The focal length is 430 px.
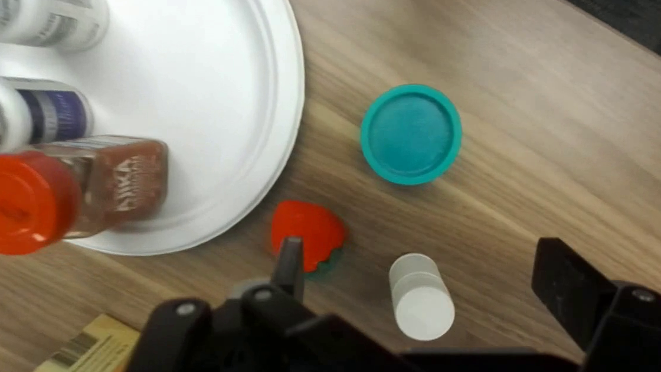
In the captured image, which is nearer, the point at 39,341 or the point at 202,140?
the point at 202,140

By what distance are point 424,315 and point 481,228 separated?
7.7 cm

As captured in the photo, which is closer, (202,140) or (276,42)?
(276,42)

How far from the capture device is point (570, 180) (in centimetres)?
26.8

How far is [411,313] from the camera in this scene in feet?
0.770

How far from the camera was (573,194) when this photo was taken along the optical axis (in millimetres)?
270

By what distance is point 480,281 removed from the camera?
285 mm

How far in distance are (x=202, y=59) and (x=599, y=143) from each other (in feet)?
0.818

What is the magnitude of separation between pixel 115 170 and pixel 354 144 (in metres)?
0.136

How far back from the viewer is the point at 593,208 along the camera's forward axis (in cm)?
27.1

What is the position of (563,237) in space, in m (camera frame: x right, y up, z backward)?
(0.150, -0.033, -0.275)

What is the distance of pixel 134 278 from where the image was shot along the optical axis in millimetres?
303

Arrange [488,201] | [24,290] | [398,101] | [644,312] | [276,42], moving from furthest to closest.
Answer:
[24,290] → [488,201] → [276,42] → [398,101] → [644,312]

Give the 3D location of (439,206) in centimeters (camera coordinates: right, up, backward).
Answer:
(7.1, -1.4, -27.8)

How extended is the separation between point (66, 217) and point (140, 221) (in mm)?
94

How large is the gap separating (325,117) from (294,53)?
0.044m

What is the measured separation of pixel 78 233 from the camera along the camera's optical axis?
0.665 feet

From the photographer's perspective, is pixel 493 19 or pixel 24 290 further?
pixel 24 290

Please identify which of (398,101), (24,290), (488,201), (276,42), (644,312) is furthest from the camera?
(24,290)

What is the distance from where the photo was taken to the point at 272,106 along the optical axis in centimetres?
25.8

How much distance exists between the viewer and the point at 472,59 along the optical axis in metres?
0.259

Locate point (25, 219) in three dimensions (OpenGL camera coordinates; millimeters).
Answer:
(-126, -14, -182)

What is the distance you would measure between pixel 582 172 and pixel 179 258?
10.55 inches
